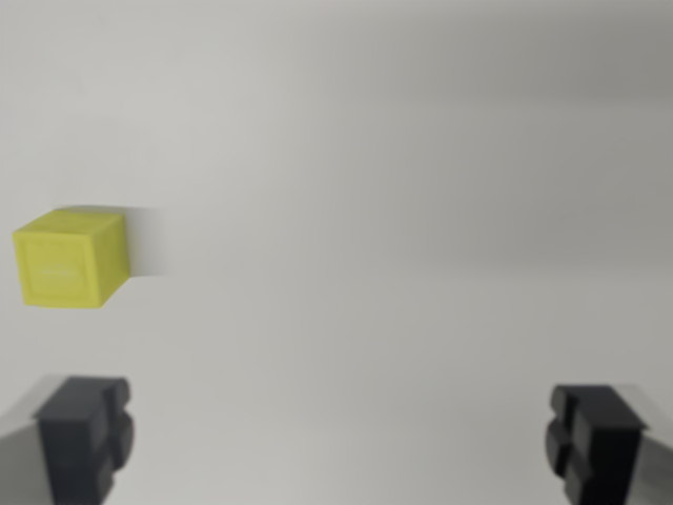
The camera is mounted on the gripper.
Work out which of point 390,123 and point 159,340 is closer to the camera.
Point 390,123.

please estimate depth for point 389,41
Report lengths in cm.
36.4cm.

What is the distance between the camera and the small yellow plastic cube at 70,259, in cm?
36.8cm.

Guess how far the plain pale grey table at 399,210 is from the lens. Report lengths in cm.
40.4cm.

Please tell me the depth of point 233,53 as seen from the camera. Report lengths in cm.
36.9cm.

